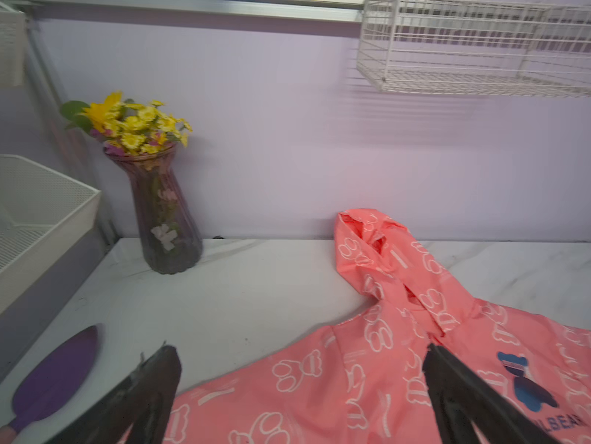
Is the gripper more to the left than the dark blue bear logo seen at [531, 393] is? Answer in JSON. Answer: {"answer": true}
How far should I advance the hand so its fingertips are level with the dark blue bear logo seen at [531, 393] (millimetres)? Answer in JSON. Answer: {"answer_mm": 134}
